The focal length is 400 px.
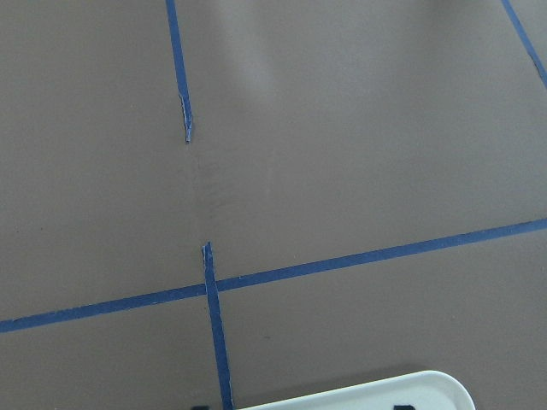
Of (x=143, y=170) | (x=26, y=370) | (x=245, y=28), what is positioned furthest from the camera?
(x=245, y=28)

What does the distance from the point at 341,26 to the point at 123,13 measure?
0.248m

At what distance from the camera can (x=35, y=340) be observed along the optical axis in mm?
331

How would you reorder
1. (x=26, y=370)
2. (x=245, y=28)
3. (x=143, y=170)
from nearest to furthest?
(x=26, y=370) < (x=143, y=170) < (x=245, y=28)

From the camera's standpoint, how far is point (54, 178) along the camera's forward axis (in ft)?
1.245

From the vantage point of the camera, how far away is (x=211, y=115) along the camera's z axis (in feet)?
1.341

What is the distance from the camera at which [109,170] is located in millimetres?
384

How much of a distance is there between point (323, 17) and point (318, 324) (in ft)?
1.117

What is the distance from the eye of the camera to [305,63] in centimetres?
43.5

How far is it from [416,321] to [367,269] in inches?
2.38

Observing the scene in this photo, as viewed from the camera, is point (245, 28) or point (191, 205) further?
point (245, 28)

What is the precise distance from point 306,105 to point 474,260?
22.4 centimetres

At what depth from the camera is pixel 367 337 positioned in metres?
0.342

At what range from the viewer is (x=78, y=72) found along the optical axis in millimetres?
420

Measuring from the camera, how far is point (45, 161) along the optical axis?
0.385 m

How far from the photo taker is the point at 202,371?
0.328 meters

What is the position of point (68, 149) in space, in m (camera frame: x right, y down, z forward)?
(-0.201, -0.057, 0.390)

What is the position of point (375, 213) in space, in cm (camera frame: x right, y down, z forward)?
(9.7, 0.6, 38.1)

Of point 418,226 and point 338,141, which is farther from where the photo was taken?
point 338,141

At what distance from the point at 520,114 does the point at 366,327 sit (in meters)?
0.286

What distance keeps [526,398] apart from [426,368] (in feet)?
0.280

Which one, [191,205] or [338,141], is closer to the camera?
[191,205]

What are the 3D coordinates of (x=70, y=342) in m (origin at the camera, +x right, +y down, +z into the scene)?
(-0.170, 0.113, 0.332)
